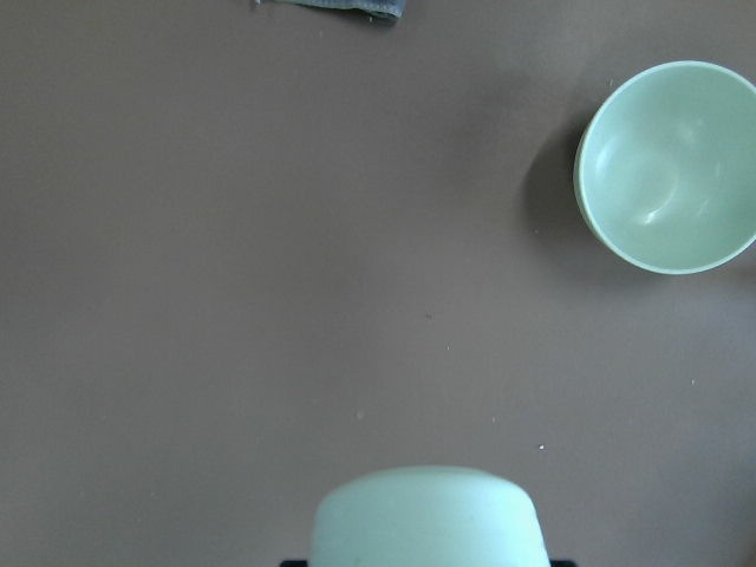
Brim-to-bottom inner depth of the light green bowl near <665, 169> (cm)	5 cm
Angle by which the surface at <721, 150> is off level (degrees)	50 deg
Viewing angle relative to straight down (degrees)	6 deg
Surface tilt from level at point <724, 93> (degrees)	55 deg
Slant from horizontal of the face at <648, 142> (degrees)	18 deg
